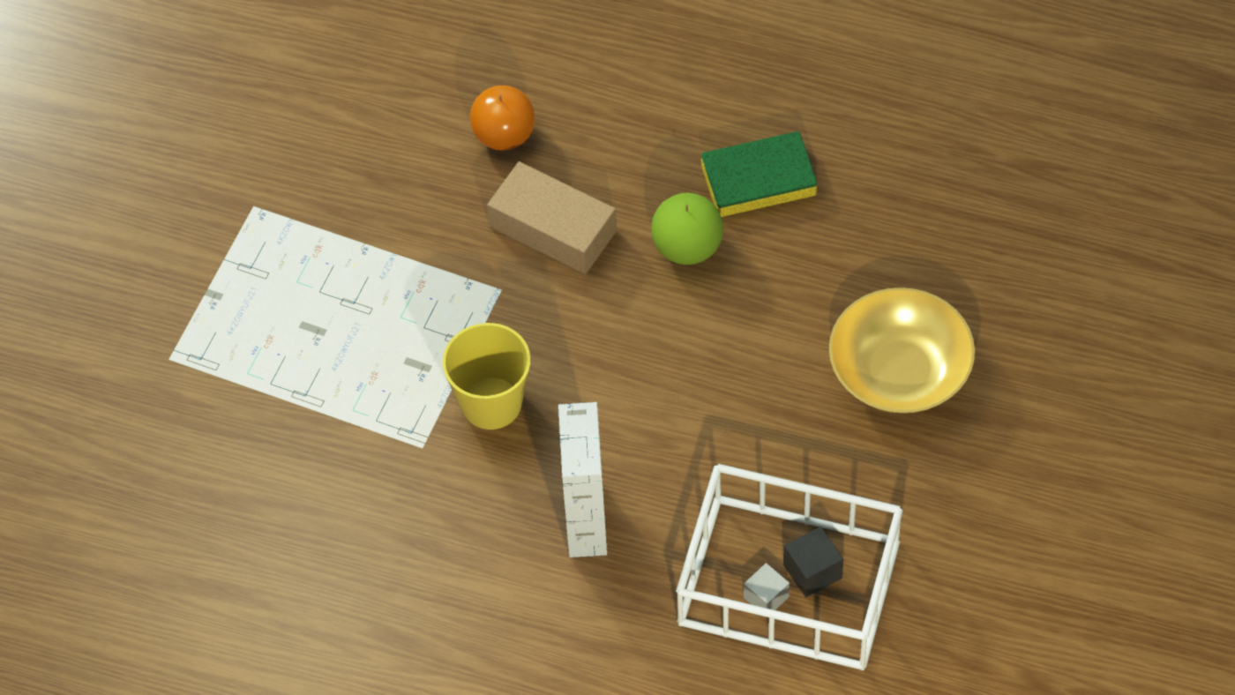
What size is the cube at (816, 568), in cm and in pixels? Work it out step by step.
Physical size ~ 5.7 cm
Edges: (800, 537), (826, 586)
Size in pixels = sqrt((826 - 800)**2 + (586 - 537)**2) = 55 px
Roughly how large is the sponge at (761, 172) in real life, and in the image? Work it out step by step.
Physical size ~ 11.5 cm
Edges: (707, 185), (810, 162)
Size in pixels = sqrt((810 - 707)**2 + (185 - 162)**2) = 106 px
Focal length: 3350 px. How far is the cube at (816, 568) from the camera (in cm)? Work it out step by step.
Depth = focal length * physical size / size in pixels = 3350 * 5.7 / 55 = 347.2 cm
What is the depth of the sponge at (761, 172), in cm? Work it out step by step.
Depth = focal length * physical size / size in pixels = 3350 * 11.5 / 106 = 363.4 cm
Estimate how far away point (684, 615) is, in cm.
339.4
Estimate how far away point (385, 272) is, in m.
3.626
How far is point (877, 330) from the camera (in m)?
3.561
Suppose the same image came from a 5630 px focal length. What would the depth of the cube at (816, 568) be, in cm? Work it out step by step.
Depth = focal length * physical size / size in pixels = 5630 * 5.7 / 55 = 583.5 cm
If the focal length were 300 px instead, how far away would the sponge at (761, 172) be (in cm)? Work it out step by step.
Depth = focal length * physical size / size in pixels = 300 * 11.5 / 106 = 32.5 cm
